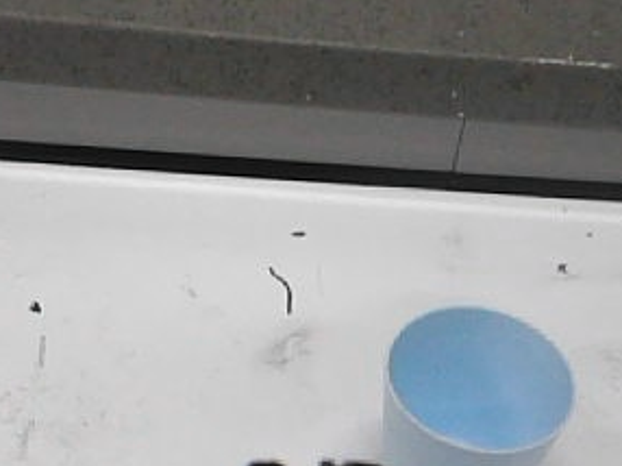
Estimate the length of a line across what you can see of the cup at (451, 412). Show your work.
Physical span ≈ 7.4 cm
Edges: (387, 374), (538, 464)
Span in the image = √((538 − 387)² + (464 − 374)²) = 176 px
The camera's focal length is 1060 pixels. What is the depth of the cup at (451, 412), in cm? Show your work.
Depth = focal length × physical span / span in the image = 1060 × 7.4 / 176 = 44.6 cm
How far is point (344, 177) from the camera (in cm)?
62.9
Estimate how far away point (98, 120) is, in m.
0.599
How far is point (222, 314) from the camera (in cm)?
54.4
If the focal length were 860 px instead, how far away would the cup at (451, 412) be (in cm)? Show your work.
Depth = focal length × physical span / span in the image = 860 × 7.4 / 176 = 36.2 cm
